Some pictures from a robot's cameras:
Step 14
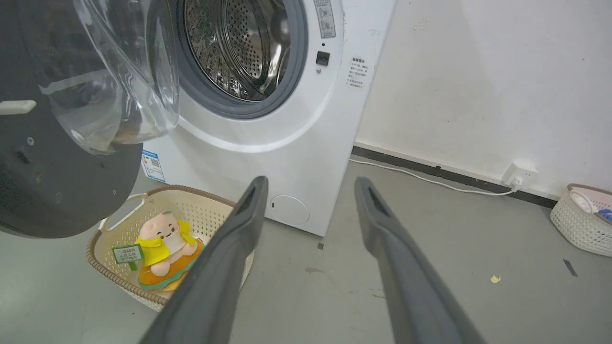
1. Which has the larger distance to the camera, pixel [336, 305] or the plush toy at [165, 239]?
Pixel [336, 305].
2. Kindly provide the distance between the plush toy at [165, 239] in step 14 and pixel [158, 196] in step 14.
12.9 centimeters.
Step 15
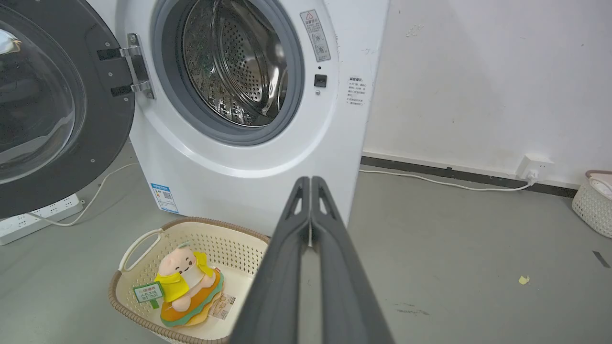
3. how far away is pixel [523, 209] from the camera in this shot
85.5 centimeters.
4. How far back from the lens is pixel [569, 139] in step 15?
81.0 centimeters.
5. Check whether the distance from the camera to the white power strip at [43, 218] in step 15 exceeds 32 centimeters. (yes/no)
Yes.
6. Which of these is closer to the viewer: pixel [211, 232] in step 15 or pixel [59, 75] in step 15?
Pixel [59, 75] in step 15.
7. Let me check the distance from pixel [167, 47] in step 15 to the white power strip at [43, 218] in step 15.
74.2 centimeters.
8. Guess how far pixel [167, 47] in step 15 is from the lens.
49.4 centimeters.
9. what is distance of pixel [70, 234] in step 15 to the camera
70.5 centimeters.
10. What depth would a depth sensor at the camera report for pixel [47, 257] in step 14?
52.5 centimeters.
